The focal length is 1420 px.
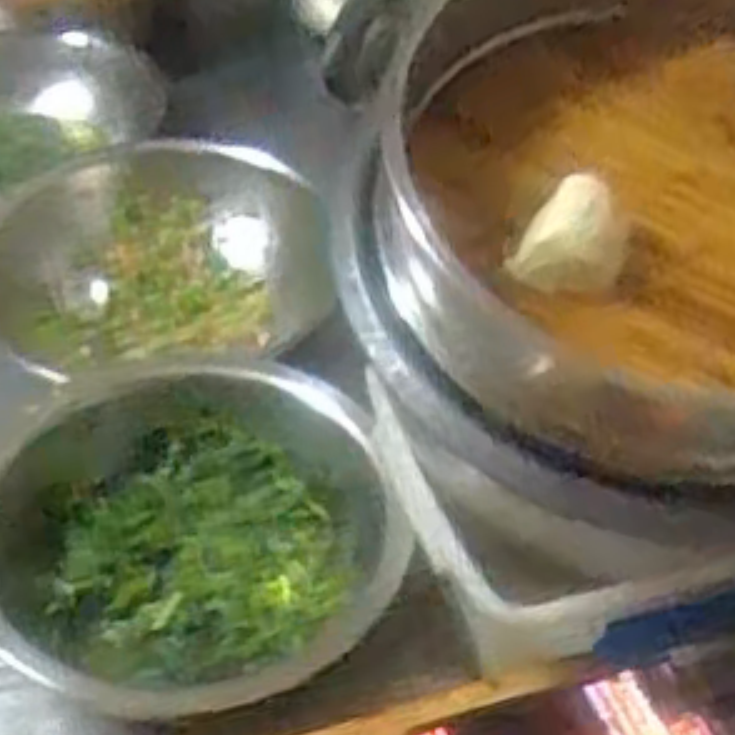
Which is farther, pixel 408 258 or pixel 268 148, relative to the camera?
pixel 268 148

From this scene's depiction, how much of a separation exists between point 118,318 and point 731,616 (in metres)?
0.52

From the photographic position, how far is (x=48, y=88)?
1.29m

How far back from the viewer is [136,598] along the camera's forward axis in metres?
0.88

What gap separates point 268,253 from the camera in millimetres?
1126

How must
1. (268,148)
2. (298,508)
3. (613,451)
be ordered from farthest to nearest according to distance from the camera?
(268,148) > (298,508) > (613,451)

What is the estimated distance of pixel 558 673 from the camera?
0.81m

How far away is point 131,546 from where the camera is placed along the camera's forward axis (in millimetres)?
913

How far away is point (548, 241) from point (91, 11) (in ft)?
2.70

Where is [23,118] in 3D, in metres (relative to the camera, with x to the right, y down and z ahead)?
(-0.316, -0.229, 1.295)

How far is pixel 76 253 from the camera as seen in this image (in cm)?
116.4

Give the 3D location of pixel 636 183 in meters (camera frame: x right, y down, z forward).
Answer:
(0.150, -0.103, 0.808)

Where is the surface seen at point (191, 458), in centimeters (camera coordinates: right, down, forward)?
(-11.8, 6.1, 94.1)

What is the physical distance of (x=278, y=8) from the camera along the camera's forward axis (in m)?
1.43

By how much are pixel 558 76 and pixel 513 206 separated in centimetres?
9.3

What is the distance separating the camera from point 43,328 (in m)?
1.12

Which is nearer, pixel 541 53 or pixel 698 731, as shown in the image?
pixel 698 731

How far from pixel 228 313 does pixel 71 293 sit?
131mm

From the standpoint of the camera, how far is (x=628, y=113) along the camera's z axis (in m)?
0.83

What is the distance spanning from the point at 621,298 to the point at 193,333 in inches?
17.07

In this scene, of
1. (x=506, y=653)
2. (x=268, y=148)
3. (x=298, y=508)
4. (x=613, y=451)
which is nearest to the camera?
(x=613, y=451)

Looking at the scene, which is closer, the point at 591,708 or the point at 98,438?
the point at 591,708

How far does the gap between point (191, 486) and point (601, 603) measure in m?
0.29
